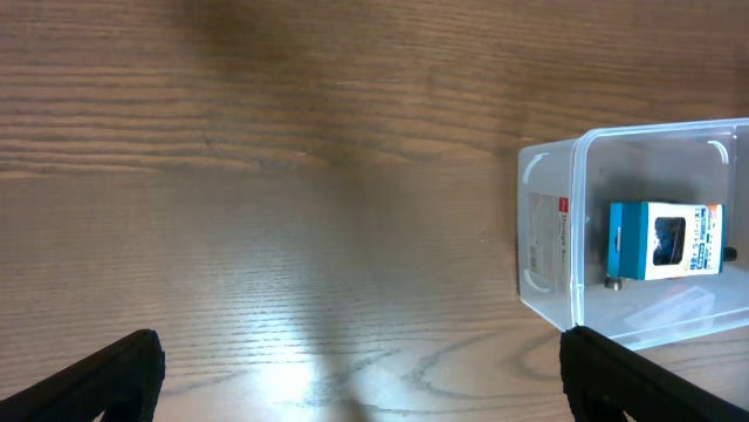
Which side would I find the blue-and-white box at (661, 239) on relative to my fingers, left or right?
That's right.

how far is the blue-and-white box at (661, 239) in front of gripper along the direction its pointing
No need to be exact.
Approximately 0.25 m.

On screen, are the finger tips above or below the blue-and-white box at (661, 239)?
The finger tips appear below the blue-and-white box at (661, 239) in the 2D image.

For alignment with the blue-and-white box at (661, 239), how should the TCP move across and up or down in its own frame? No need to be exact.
Move the gripper 0.28 m to the right and 0.12 m down.

